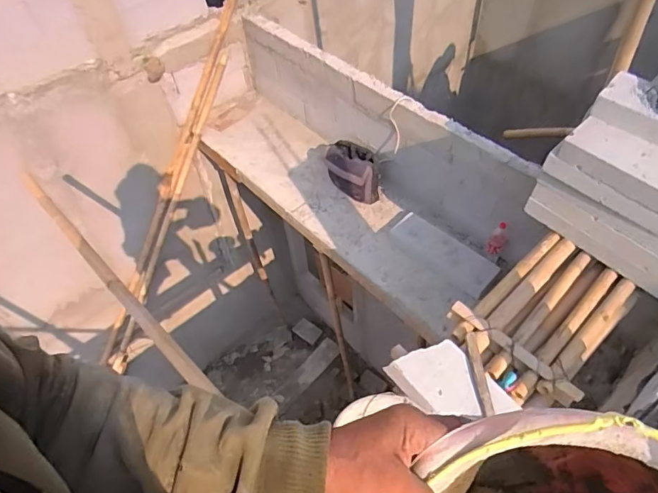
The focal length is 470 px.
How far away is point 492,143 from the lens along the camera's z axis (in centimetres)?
216.1

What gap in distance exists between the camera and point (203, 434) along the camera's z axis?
336 millimetres

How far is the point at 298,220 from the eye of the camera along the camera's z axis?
9.477 ft

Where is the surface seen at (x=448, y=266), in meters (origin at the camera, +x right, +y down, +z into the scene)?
(0.646, 0.105, 2.526)

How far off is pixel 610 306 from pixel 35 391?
5.376ft

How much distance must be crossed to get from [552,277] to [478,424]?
4.685ft

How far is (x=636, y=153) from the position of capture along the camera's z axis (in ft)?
4.72

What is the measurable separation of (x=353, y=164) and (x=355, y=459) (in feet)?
8.23

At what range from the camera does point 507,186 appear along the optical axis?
2.19 metres

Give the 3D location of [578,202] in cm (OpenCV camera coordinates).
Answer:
(84.2, -14.9, 156.5)

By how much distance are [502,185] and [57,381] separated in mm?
2181

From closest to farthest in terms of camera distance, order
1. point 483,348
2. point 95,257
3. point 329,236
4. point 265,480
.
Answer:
point 265,480
point 483,348
point 95,257
point 329,236

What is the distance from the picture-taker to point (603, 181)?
4.776 ft

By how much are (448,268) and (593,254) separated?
93.3cm

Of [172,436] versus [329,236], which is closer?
[172,436]

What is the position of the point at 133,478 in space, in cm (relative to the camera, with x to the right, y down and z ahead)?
(-13.6, 16.2, 34.2)

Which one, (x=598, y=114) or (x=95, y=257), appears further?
(x=95, y=257)

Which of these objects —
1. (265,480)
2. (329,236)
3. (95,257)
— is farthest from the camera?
(329,236)

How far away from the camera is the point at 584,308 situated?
152.3cm

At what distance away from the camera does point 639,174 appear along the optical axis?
1.38 metres

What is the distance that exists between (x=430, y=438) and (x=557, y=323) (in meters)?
1.34

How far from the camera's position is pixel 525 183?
212.3 cm

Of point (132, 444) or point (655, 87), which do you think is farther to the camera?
point (655, 87)
